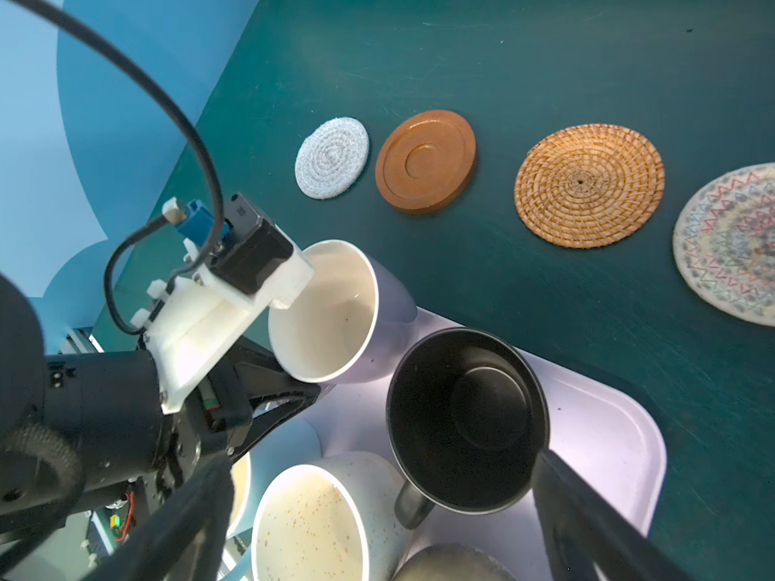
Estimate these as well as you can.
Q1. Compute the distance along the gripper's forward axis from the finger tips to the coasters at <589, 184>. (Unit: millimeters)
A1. 222 millimeters

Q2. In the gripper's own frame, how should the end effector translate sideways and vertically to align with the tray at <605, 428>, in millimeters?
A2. Right 163 millimeters, down 106 millimeters

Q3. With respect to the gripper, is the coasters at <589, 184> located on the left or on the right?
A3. Right

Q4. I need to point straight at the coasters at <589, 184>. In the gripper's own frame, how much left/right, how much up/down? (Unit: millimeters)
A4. Right 183 millimeters, up 25 millimeters

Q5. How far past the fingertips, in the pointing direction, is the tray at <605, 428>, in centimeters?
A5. 10.3 centimeters

